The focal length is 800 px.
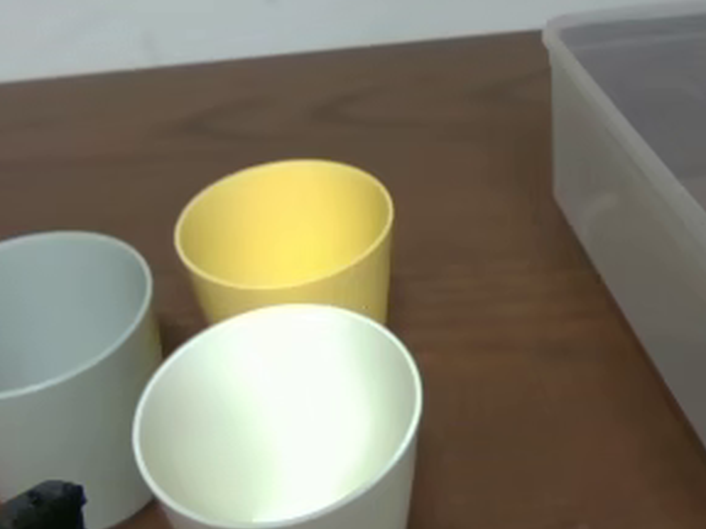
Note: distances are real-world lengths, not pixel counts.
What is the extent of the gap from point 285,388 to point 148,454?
57mm

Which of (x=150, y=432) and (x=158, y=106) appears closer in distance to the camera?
(x=150, y=432)

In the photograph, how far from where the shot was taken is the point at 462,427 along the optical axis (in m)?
0.311

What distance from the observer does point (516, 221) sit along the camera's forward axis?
413 millimetres

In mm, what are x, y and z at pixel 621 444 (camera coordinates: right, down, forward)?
(102, 69, 295)

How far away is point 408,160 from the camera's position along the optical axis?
1.530ft

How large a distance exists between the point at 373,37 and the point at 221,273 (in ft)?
1.123

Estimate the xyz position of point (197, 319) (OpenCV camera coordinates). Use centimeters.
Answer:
(-6.9, 2.5, 37.3)

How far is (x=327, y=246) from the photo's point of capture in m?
0.326

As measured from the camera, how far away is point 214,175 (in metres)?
0.470

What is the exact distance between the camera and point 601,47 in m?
0.380

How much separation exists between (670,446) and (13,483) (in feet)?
0.741

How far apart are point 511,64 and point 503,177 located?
0.492ft

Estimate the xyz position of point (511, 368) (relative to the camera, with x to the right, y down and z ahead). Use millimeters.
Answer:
(67, 44, 332)

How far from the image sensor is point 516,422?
30.9 centimetres

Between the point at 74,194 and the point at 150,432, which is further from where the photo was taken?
the point at 74,194

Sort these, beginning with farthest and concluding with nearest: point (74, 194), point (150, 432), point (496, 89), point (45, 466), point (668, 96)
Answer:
point (496, 89) → point (74, 194) → point (668, 96) → point (45, 466) → point (150, 432)

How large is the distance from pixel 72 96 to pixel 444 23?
0.267 metres

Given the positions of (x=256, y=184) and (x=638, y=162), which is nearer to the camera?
(x=638, y=162)

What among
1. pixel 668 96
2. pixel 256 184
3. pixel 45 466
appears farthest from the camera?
pixel 668 96

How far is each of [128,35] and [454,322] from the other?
34.8cm

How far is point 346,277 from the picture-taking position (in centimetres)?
26.8

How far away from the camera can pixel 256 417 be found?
25.7 cm
